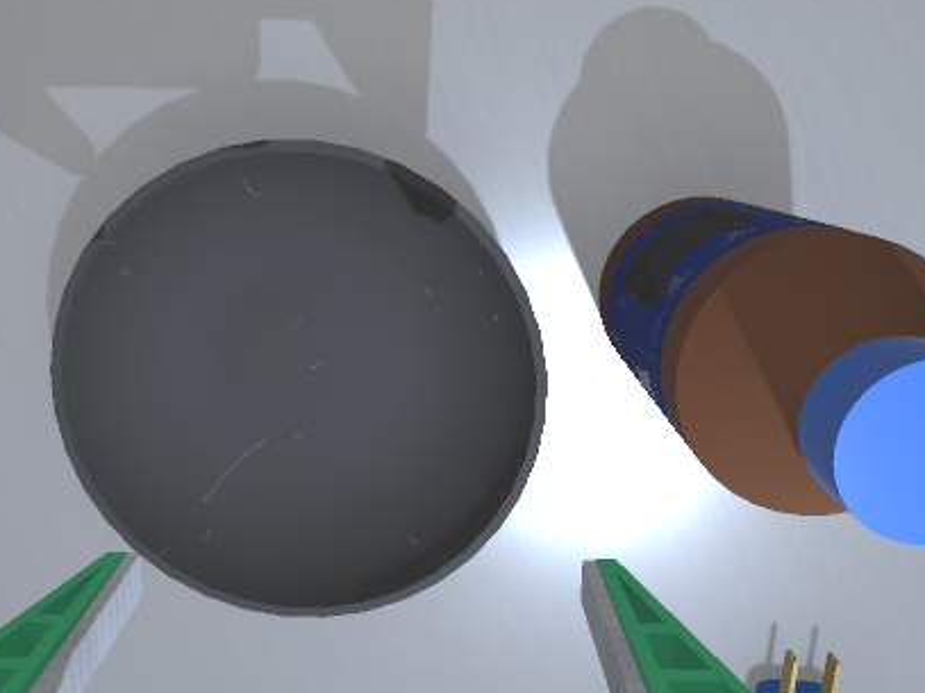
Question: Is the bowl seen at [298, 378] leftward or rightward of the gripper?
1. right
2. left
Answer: 2.

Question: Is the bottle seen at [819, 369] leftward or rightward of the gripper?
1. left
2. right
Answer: 2.

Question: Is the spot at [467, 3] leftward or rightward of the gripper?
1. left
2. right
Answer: 2.

